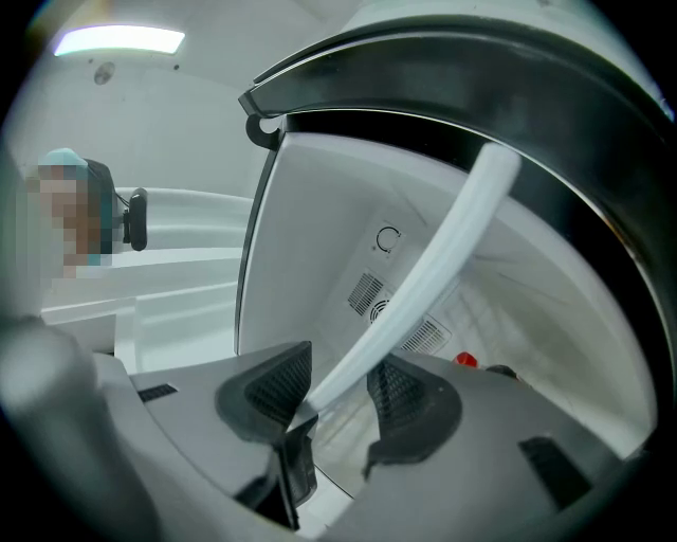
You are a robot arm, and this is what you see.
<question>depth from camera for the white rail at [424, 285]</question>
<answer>It's roughly 5.9 cm from the lens.</answer>
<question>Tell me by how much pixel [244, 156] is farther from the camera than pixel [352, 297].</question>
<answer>Pixel [244, 156] is 116.1 cm farther back.</answer>
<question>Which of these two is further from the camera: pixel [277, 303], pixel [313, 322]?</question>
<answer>The more distant is pixel [313, 322].</answer>
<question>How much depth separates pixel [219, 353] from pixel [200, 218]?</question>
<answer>I'd say 14.2 cm.</answer>
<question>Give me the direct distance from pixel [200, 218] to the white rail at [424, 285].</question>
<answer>110.1 cm or so.</answer>
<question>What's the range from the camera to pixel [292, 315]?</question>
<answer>Maybe 30.4 cm.</answer>
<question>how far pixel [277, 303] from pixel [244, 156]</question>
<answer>My estimate is 212.4 cm.</answer>
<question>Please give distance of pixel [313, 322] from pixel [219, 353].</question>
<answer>The distance is about 57.7 cm.</answer>
